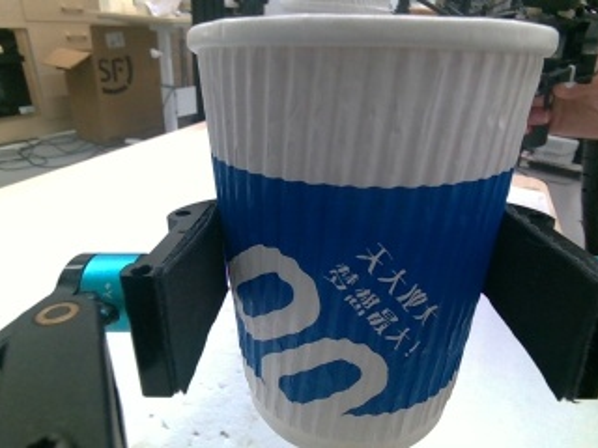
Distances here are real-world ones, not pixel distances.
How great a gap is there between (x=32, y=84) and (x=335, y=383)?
2.885 m

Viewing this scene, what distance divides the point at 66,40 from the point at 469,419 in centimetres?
295.6

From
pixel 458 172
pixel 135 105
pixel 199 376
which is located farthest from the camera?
pixel 135 105

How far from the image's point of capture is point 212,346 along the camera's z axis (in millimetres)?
246

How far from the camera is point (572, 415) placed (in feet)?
0.694

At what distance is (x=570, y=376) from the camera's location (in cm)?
7.0

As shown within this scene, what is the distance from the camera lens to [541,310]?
3.04 inches

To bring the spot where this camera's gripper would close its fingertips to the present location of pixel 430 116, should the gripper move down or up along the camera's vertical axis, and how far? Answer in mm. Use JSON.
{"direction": "up", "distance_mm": 23}

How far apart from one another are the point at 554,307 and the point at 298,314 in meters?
0.048

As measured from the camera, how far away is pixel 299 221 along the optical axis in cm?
7.1

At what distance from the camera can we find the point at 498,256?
0.298ft

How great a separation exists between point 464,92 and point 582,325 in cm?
4.5

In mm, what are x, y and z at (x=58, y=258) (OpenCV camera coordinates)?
(-185, 27, 320)

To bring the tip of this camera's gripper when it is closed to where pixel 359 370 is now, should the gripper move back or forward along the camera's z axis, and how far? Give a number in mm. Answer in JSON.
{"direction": "back", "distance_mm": 32}

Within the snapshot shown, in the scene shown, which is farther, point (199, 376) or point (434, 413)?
point (199, 376)

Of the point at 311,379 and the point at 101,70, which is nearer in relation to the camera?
the point at 311,379

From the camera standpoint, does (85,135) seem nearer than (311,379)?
No

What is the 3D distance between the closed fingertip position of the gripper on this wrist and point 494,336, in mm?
200

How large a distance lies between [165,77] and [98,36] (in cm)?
44.4

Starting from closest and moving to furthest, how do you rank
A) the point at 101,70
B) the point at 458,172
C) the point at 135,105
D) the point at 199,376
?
the point at 458,172
the point at 199,376
the point at 101,70
the point at 135,105

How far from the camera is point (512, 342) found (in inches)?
10.18

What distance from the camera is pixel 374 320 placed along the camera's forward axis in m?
0.076

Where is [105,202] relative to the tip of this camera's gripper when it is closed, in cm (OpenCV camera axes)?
(-20.5, -2.9, 29.5)

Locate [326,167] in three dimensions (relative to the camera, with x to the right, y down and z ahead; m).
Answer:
(0.004, -0.009, 0.065)

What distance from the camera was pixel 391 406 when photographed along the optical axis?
8.5 cm

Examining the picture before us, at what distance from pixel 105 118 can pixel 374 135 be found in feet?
8.576

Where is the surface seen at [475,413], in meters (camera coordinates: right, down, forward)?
(0.094, 0.101, 0.211)
